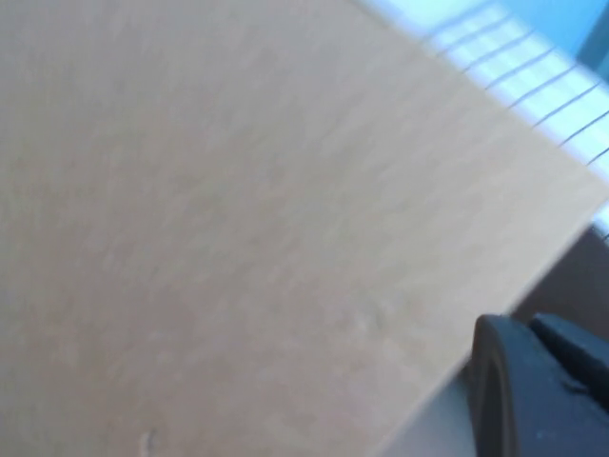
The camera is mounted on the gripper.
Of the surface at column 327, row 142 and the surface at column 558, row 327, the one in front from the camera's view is the surface at column 558, row 327.
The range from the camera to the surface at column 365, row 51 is 32 cm.
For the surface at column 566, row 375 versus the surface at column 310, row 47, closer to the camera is the surface at column 566, row 375.
